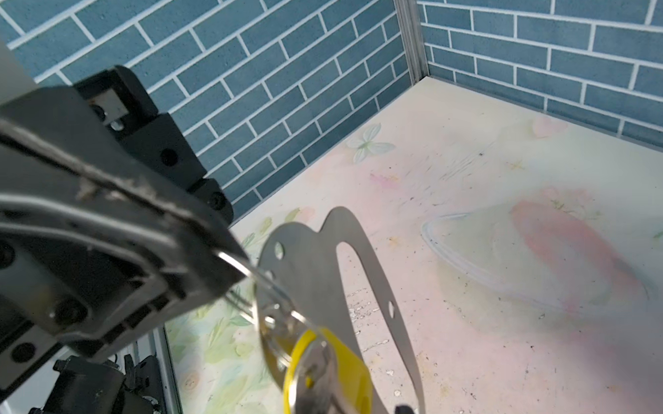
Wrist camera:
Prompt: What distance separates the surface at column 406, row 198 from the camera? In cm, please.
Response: It's roughly 55.6 cm from the lens.

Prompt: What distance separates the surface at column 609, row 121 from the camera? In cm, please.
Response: It's roughly 50.3 cm from the lens.

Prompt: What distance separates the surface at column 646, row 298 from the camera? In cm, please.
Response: It's roughly 33.2 cm from the lens.

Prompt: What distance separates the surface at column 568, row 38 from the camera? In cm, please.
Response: It's roughly 49.0 cm from the lens.

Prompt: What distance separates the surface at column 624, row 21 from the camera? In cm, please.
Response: It's roughly 42.0 cm from the lens.

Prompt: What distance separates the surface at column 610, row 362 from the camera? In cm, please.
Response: It's roughly 30.8 cm from the lens.

